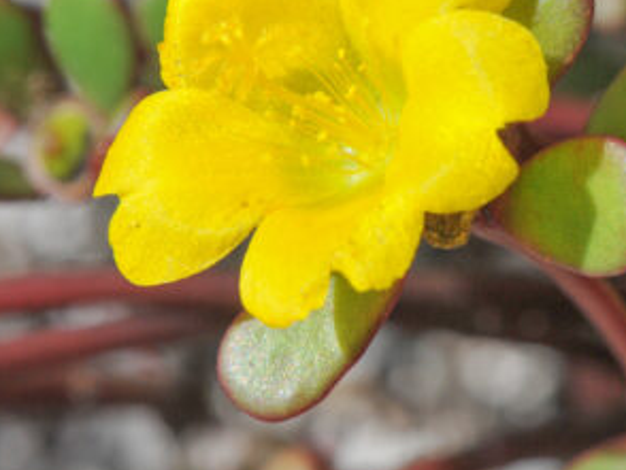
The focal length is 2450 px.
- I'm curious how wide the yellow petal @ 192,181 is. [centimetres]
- 1.1 cm.
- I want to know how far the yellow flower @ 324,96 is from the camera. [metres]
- 0.148 m.
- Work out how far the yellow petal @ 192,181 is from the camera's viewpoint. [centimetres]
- 14.0 cm.
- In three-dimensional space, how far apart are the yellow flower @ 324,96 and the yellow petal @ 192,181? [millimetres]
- 12 mm.
